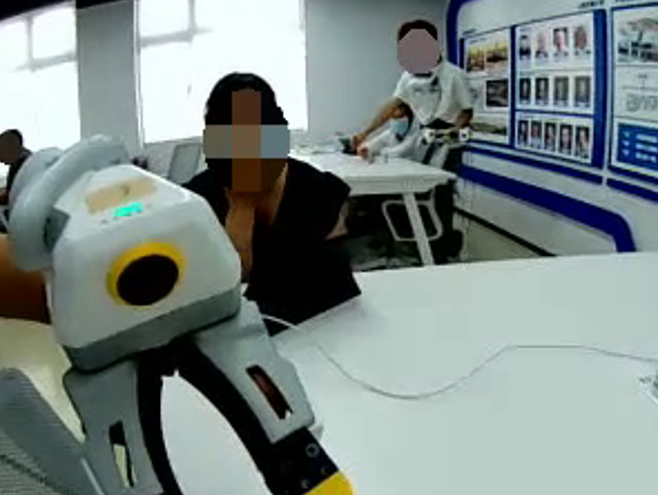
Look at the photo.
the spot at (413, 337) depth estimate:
0.63 m
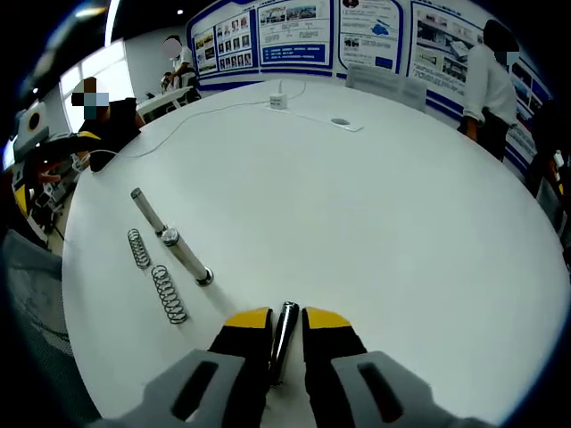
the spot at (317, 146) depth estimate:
0.27 m
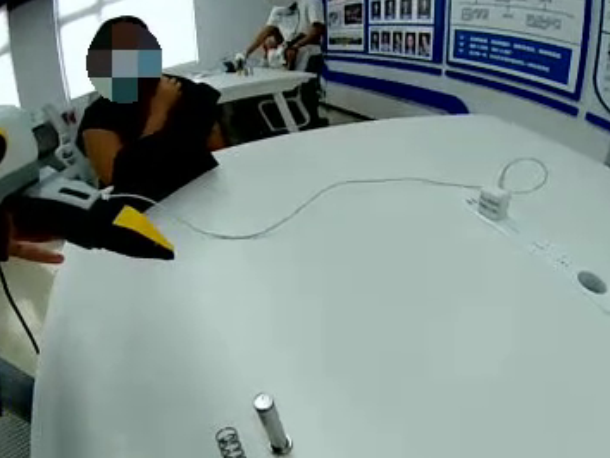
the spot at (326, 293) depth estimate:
0.34 m
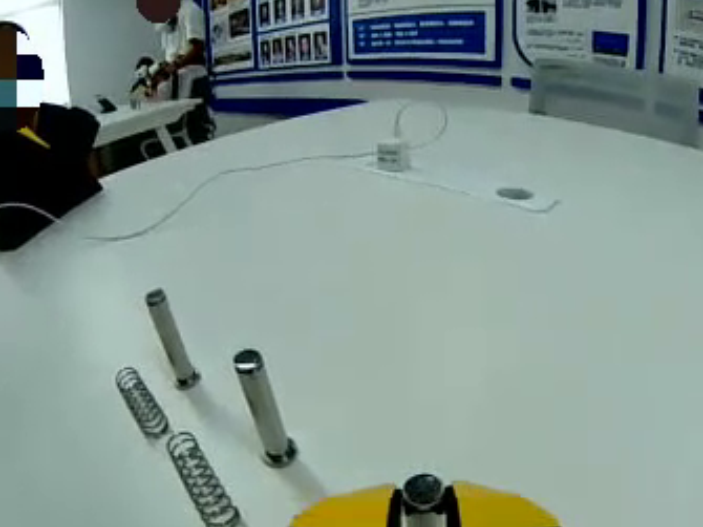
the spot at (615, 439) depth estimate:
0.17 m
